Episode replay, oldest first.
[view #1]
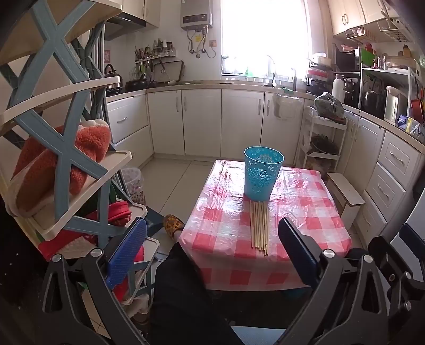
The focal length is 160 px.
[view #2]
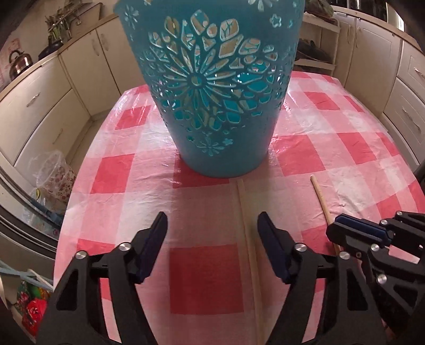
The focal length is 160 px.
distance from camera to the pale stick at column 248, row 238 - 119 millimetres.
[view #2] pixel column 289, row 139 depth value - 178 millimetres.
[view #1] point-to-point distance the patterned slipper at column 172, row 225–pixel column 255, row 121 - 1093 millimetres.
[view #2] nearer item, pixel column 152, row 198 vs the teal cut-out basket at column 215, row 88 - The teal cut-out basket at column 215, row 88.
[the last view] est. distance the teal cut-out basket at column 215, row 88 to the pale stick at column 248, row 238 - 109 millimetres.
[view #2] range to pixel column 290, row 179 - 147 millimetres.
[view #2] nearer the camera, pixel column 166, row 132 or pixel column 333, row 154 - Pixel column 333, row 154.
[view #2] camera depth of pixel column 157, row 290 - 98 millimetres.
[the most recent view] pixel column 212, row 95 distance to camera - 81 millimetres.
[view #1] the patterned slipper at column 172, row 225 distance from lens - 889 millimetres.
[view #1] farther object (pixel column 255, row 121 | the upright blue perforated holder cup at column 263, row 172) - Pixel column 255, row 121.
